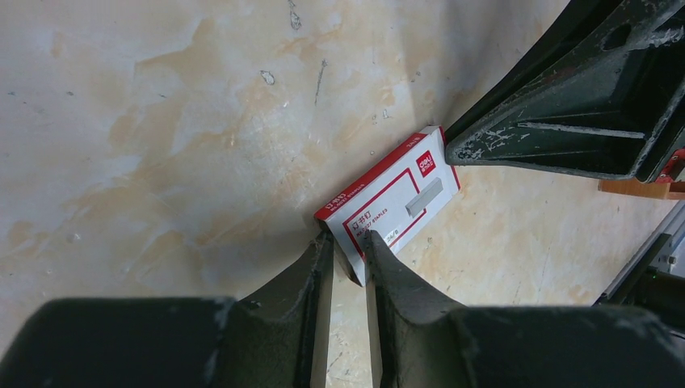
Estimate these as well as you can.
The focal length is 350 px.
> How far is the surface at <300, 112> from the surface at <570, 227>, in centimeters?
27.2 centimeters
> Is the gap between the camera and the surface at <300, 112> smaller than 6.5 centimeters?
no
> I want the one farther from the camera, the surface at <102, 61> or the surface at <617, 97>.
the surface at <617, 97>
